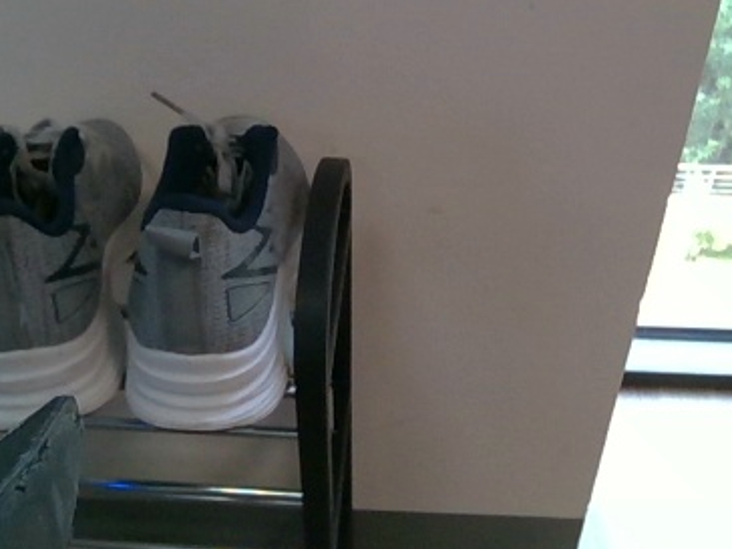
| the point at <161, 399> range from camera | 15.8 inches |
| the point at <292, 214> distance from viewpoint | 18.9 inches |
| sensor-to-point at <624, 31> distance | 20.7 inches |
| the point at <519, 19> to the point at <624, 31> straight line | 2.8 inches |
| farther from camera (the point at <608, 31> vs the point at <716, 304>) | the point at <716, 304> |
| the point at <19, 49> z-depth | 21.2 inches |
